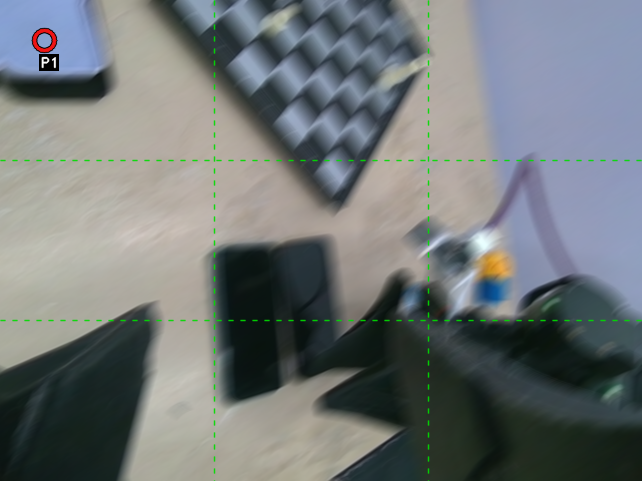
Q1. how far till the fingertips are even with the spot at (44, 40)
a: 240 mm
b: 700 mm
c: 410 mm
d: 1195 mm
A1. a

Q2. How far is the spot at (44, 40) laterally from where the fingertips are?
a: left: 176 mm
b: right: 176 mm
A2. a

